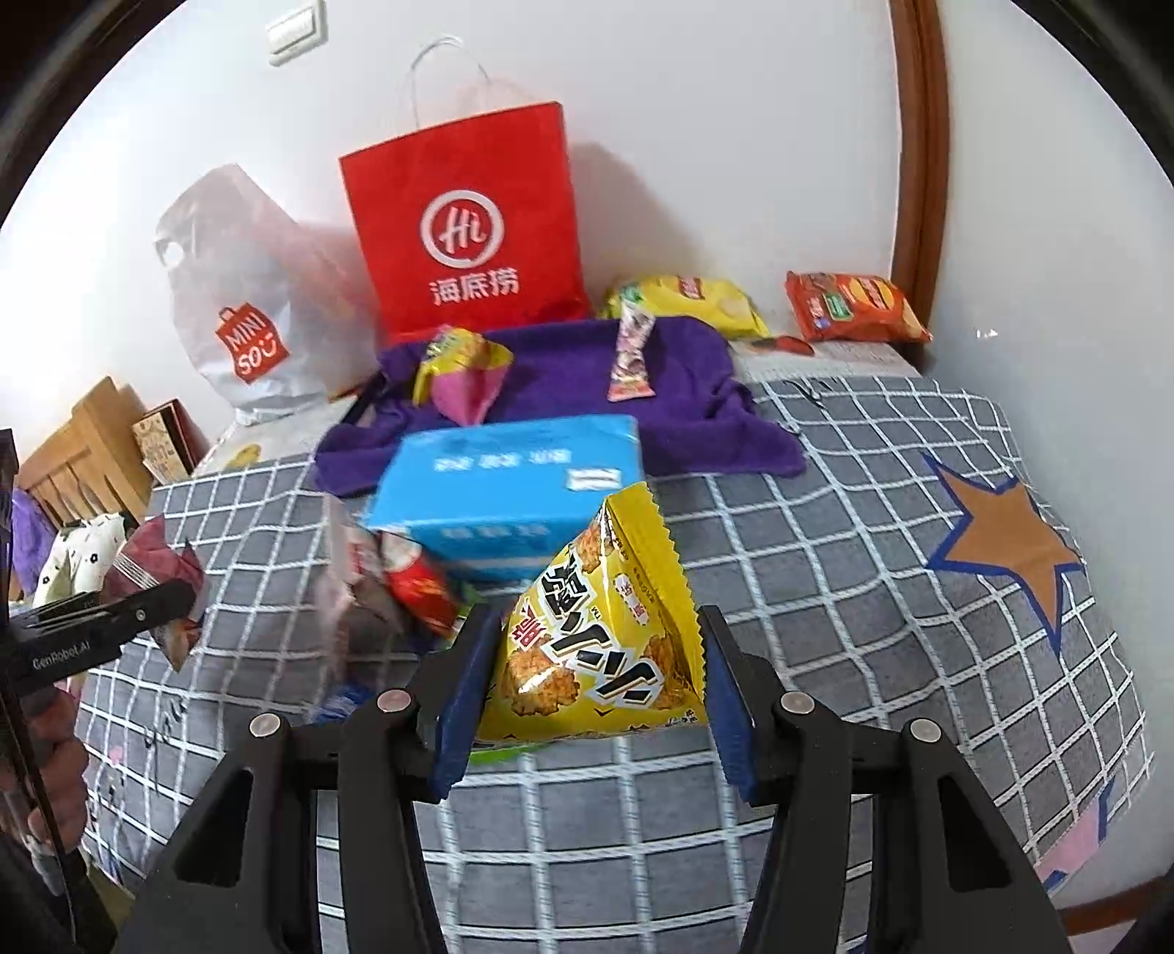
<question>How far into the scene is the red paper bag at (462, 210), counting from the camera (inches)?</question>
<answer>14 in</answer>
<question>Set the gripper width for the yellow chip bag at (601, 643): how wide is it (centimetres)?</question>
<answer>4 cm</answer>
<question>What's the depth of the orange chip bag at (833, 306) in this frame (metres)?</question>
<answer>0.45 m</answer>
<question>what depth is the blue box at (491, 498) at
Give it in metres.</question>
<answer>0.23 m</answer>
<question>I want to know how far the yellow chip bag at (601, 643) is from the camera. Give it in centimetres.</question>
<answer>9 cm</answer>
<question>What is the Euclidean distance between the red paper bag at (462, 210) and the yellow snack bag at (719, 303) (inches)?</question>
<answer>11 in</answer>
